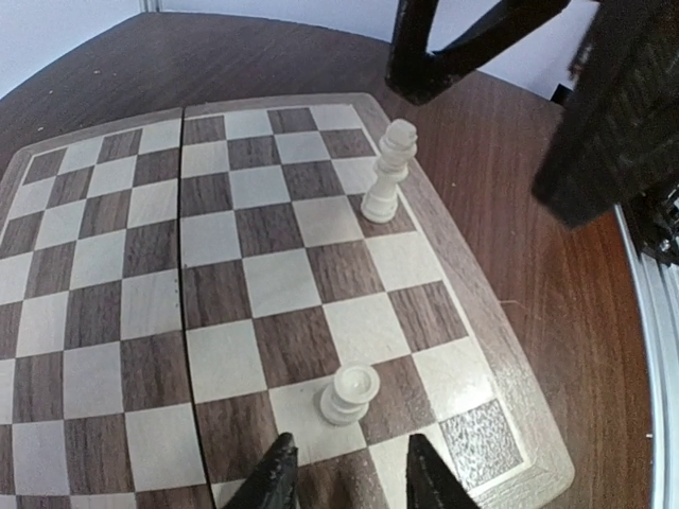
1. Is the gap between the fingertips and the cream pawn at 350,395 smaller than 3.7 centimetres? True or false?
true
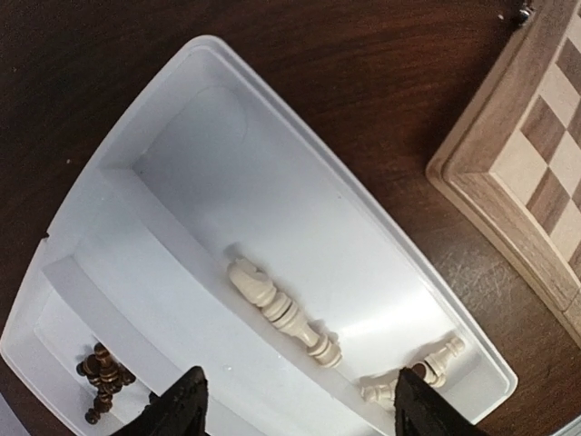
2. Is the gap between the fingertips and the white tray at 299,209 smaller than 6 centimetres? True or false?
false
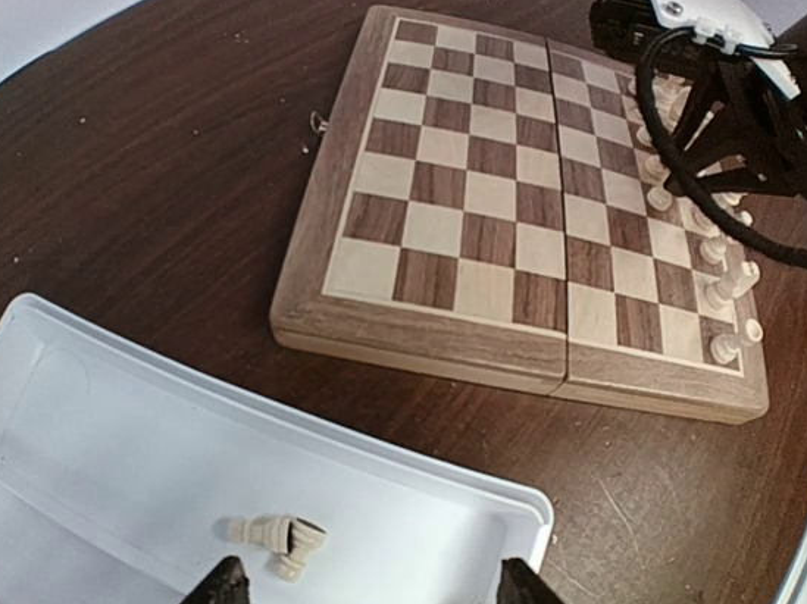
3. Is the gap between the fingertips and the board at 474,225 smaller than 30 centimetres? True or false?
true
